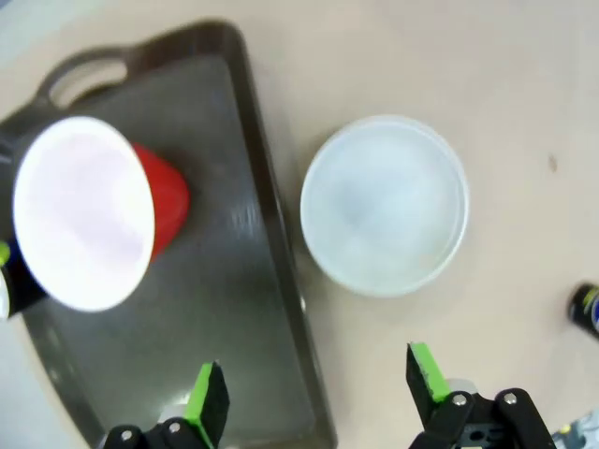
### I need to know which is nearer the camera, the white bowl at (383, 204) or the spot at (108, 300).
In the depth comparison of the white bowl at (383, 204) and the spot at (108, 300), the closer one is the spot at (108, 300).

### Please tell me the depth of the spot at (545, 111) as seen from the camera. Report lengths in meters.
Seen from the camera, the spot at (545, 111) lies at a depth of 0.249 m.

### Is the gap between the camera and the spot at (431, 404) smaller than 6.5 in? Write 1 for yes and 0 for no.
1

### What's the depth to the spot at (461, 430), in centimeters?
From where the picture was taken, the spot at (461, 430) is about 8.1 cm away.

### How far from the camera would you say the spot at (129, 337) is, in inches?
In this image, the depth of the spot at (129, 337) is roughly 10.8 in.

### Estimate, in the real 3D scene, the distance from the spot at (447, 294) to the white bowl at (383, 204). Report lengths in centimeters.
A straight line from the spot at (447, 294) to the white bowl at (383, 204) would be 10.8 cm long.

